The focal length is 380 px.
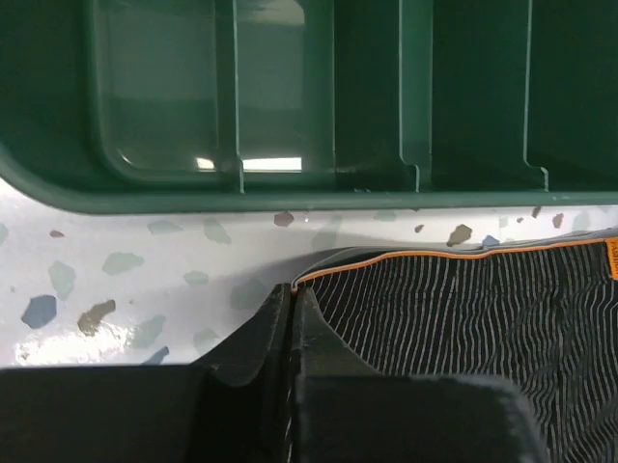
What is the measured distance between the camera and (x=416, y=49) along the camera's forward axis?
8.20 inches

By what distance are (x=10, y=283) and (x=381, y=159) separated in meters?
0.166

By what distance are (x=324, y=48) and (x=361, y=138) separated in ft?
0.195

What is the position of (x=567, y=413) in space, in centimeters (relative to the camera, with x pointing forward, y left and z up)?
(26.1, -17.7, -12.5)

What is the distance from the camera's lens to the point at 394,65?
13.9 centimetres

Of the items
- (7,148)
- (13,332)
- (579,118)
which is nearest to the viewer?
(7,148)

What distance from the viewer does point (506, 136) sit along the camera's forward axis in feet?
0.536

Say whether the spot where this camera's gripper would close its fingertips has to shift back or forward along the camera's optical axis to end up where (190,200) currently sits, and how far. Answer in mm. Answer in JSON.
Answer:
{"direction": "back", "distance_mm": 48}

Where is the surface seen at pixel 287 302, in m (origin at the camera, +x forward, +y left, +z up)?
(0.123, 0.009, -0.022)

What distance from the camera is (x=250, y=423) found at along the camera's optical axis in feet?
0.162

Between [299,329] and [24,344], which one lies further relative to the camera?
[24,344]

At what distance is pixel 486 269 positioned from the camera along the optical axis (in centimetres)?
23.1

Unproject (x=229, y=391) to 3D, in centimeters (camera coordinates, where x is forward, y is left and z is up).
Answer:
(4.1, 0.9, -1.7)

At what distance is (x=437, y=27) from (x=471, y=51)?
0.034m

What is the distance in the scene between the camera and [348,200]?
115 millimetres

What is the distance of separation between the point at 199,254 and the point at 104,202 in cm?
9.1

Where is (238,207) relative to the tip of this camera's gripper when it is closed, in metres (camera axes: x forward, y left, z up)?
(-0.043, 0.013, 0.032)

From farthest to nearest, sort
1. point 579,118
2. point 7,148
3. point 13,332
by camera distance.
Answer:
1. point 579,118
2. point 13,332
3. point 7,148

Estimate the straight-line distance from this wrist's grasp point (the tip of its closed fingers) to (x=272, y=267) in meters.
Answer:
0.049

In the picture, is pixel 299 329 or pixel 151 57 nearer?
pixel 299 329

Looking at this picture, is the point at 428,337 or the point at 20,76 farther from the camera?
the point at 428,337

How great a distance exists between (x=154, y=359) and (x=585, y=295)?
0.909ft

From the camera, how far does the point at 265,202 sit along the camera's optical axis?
10.7 centimetres

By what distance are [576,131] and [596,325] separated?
15.1 centimetres

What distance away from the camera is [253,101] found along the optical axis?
0.184m

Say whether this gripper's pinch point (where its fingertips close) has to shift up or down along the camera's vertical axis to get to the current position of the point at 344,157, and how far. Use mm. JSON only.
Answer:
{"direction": "up", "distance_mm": 63}

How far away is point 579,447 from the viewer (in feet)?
0.866
